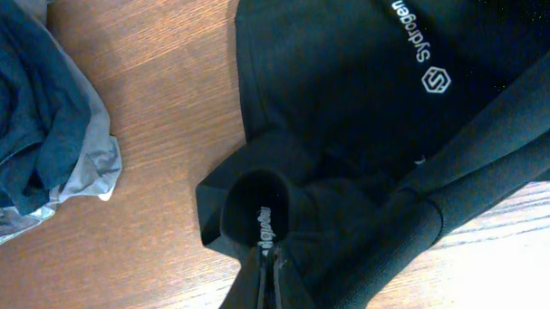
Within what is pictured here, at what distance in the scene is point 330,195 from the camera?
0.805ft

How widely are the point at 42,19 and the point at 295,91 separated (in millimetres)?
280

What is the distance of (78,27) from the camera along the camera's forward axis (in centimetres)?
32.1

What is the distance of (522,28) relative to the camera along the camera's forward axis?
23.0 cm

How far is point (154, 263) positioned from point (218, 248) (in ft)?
0.270

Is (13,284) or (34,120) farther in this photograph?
(13,284)

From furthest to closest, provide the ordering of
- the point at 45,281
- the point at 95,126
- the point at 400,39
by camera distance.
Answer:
the point at 45,281
the point at 95,126
the point at 400,39

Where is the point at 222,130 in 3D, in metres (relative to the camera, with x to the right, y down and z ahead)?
(-0.053, -0.024, 0.298)

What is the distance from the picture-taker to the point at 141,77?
1.019ft

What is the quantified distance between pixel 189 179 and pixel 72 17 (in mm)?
223

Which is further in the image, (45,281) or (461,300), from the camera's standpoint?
(45,281)

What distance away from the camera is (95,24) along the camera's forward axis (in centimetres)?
31.7

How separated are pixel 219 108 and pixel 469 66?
226mm

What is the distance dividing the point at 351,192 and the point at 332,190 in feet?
0.054

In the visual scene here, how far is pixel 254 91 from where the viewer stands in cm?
28.4

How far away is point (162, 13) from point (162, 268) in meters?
0.271

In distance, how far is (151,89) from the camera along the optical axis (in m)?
0.309

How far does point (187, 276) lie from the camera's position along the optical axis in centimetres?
31.2

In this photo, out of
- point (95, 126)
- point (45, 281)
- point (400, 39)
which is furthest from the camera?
point (45, 281)

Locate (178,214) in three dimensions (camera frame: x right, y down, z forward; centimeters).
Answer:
(-10.2, 6.4, 31.0)

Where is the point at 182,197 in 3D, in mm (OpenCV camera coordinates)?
(-97, 46, 309)

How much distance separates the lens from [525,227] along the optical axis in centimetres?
25.2

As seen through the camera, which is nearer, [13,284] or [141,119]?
[141,119]
